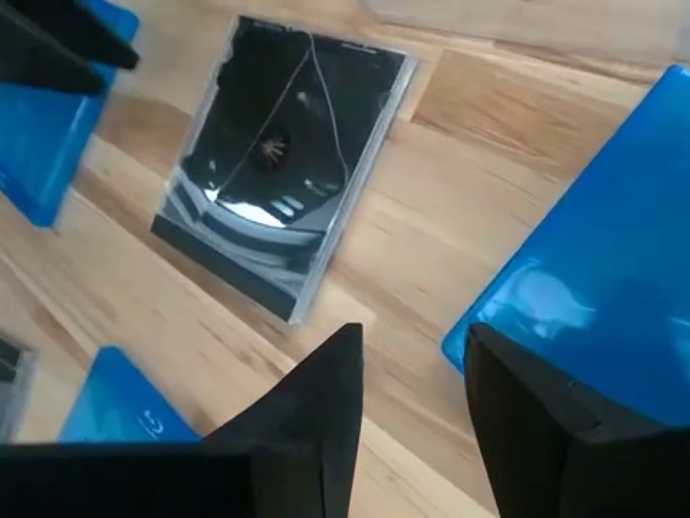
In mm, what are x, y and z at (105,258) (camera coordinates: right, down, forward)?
(-165, 0, 330)

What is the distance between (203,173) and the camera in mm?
289

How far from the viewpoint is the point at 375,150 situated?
230mm

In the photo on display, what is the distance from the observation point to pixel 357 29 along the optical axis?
24.7cm

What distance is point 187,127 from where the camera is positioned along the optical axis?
0.304 meters

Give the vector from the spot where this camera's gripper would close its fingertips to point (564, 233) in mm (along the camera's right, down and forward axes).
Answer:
(67, -29, 64)

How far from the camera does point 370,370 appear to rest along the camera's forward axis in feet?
0.714

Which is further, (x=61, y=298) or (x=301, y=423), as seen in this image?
(x=61, y=298)

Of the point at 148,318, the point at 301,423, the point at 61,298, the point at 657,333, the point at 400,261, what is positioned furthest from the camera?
the point at 61,298

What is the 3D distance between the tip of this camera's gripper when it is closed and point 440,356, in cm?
9.9

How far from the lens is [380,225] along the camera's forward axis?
22.5 cm

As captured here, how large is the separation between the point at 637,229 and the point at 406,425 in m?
0.123

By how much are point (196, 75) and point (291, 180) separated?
4.52 inches

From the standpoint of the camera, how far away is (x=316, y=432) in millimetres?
59

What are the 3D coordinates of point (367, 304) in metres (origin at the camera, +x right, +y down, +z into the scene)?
(0.011, 0.022, 0.223)

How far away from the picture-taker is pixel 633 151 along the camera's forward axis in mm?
164

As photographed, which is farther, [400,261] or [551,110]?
[400,261]

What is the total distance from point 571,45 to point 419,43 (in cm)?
7.1

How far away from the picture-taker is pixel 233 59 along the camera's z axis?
29.0 centimetres

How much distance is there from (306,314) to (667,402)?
0.157 meters

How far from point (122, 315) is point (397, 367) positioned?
199 mm

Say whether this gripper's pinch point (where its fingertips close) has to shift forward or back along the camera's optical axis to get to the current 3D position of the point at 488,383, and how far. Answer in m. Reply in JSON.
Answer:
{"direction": "back", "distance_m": 0.024}

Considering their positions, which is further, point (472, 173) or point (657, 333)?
point (472, 173)

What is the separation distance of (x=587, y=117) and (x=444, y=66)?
0.070m

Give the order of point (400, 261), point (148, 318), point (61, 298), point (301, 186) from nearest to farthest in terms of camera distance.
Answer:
point (400, 261)
point (301, 186)
point (148, 318)
point (61, 298)

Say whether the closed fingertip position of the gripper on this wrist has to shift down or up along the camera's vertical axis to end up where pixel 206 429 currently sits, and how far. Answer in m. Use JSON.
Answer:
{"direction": "down", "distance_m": 0.076}

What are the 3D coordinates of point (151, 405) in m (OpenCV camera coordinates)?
(-0.114, 0.086, 0.280)
